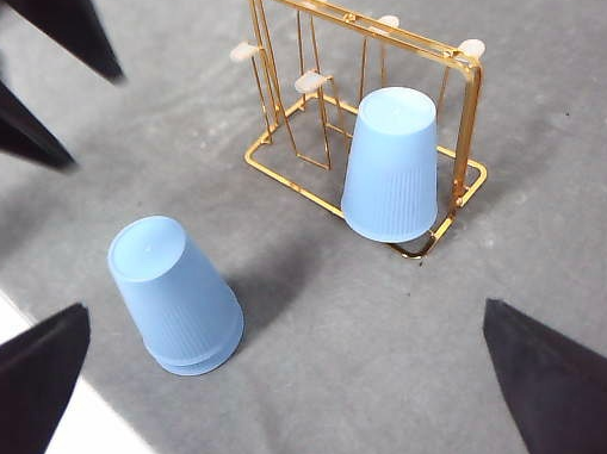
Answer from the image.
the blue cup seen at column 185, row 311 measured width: 7 centimetres
